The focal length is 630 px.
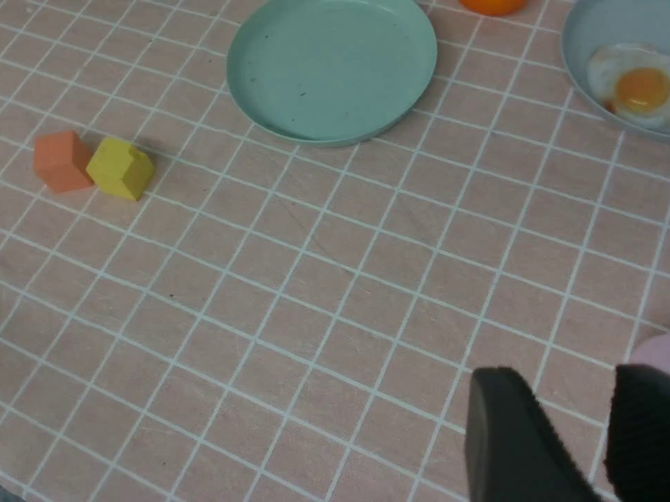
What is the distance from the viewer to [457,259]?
0.48m

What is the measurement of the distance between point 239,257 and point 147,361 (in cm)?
10.6

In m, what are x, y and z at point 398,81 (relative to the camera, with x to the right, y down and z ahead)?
(0.055, -0.150, 0.565)

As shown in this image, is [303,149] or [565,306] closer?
[565,306]

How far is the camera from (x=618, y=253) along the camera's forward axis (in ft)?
1.54

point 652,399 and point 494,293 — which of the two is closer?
point 652,399

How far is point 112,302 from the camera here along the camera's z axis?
49.5 centimetres

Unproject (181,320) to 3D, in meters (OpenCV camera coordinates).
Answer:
(-0.118, 0.053, 0.482)

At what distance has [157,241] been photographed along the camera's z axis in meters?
0.52

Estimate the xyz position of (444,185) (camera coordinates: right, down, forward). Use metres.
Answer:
(0.087, -0.053, 0.513)

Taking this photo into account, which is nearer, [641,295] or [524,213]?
[641,295]

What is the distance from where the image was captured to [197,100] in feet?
1.92

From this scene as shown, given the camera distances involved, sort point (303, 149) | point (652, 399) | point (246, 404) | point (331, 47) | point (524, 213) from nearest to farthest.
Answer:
1. point (652, 399)
2. point (246, 404)
3. point (524, 213)
4. point (303, 149)
5. point (331, 47)

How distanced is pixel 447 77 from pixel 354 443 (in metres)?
0.33

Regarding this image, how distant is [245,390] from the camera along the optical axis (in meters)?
0.45

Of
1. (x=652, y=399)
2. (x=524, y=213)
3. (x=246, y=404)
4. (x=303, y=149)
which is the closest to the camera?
(x=652, y=399)

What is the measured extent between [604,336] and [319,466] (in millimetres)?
213

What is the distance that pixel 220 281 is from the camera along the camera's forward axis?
494 mm

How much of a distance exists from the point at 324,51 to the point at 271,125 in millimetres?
94

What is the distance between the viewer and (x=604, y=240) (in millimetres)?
475

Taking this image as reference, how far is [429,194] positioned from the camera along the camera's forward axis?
1.673 ft

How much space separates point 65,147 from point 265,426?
29.1 centimetres

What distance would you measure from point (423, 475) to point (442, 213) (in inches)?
7.84
